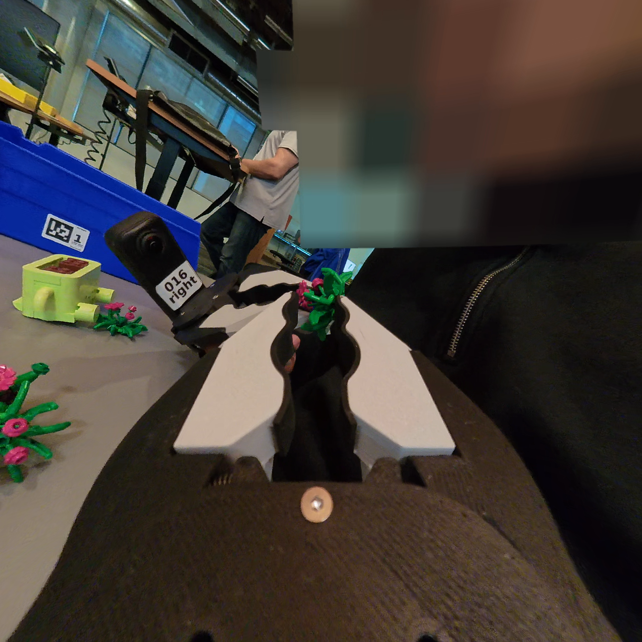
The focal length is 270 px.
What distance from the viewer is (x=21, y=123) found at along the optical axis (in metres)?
3.503

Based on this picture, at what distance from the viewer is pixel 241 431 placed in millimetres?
67

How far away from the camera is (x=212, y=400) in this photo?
0.246ft

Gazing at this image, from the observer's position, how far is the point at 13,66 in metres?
3.619

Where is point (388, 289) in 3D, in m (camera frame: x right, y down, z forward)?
(0.075, -0.036, 0.301)

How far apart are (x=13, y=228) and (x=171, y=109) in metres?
1.372

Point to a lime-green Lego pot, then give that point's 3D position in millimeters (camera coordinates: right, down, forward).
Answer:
[61, 290], at (-212, -25, 219)

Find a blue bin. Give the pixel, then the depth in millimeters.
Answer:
(86, 205), 323 millimeters

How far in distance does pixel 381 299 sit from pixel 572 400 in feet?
0.585

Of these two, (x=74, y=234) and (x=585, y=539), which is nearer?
(x=585, y=539)

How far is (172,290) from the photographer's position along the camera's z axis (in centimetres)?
24.6

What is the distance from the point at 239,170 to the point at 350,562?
172.5cm

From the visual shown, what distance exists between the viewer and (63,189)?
308 millimetres

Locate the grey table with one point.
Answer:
(86, 368)

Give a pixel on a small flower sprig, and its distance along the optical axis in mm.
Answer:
(119,320), 262 mm

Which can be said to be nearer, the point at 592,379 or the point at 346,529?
the point at 346,529

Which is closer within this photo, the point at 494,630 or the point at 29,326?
the point at 494,630

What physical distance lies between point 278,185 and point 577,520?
1.951 meters

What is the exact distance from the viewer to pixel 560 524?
6.04 inches

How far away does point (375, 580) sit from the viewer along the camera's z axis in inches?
1.63

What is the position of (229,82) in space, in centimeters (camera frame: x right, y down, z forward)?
(-168.7, -442.4, 498.8)

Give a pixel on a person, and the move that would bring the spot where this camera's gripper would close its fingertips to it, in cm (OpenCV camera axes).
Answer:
(263, 194), offset (-37.1, -80.7, 160.0)
